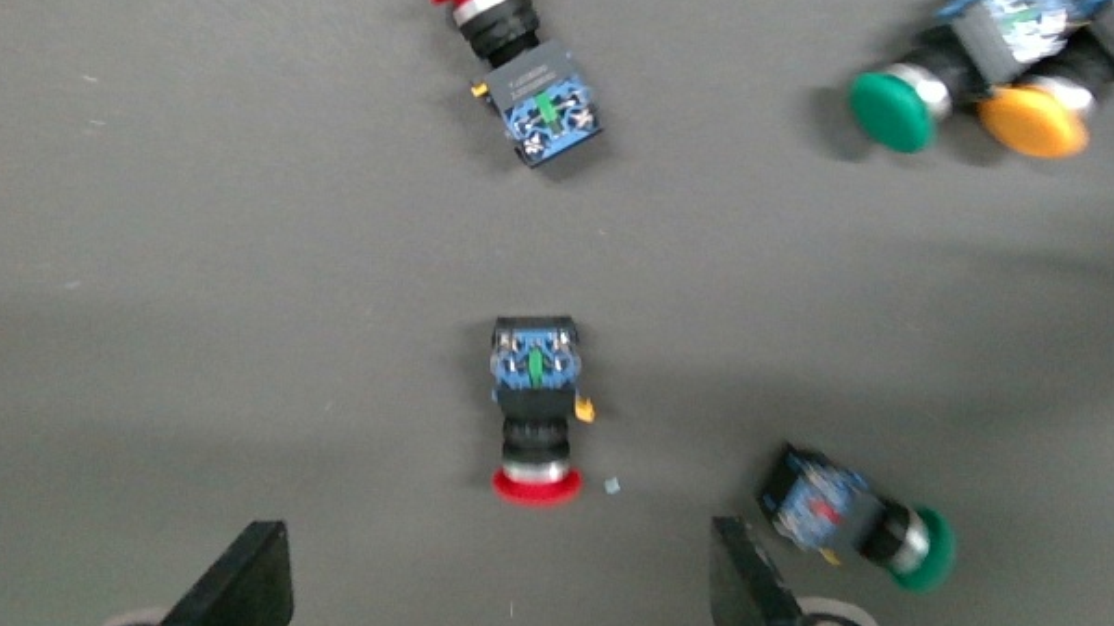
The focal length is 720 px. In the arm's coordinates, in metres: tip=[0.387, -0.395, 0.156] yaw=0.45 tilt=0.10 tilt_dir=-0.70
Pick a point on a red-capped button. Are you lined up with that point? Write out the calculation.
Red-capped button: at (537, 418)
Where the gripper would land: (509, 388)
Gap right in the image ≈ 0.012 m
Gap up in the image ≈ -0.015 m
Image right, in the arm's axes = (cos(yaw), sin(yaw)) = (cos(0.45), sin(0.45)) = (0.900, 0.435)
Image up, in the arm's axes = (-sin(yaw), cos(yaw)) = (-0.435, 0.900)
Move = gap right · image right + gap up · image up = 0.012 · (0.900, 0.435) + (-0.015) · (-0.435, 0.900) = (0.017, -0.008) m
New position = tip + move = (0.387, -0.395) + (0.017, -0.008) = (0.404, -0.403) m
Length of the move = √(0.017² + (-0.008)²) = 0.019 m
Lined up (within 0.02 m)? 0.019 < 0.02, so yes
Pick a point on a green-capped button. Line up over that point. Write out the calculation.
Green-capped button: at (895, 112)
Where the gripper would land: (509, 388)
Gap right in the image ≈ 0.158 m
Gap up in the image ≈ 0.108 m
Image right, in the arm's axes = (cos(yaw), sin(yaw)) = (cos(0.45), sin(0.45)) = (0.900, 0.435)
Image up, in the arm's axes = (-sin(yaw), cos(yaw)) = (-0.435, 0.900)
Move = gap right · image right + gap up · image up = 0.158 · (0.900, 0.435) + 0.108 · (-0.435, 0.900) = (0.095, 0.166) m
New position = tip + move = (0.387, -0.395) + (0.095, 0.166) = (0.482, -0.229) m
Length of the move = √(0.095² + 0.166²) = 0.191 m
Lined up to begin with (within 0.02 m)? 0.191 ≥ 0.02, so no
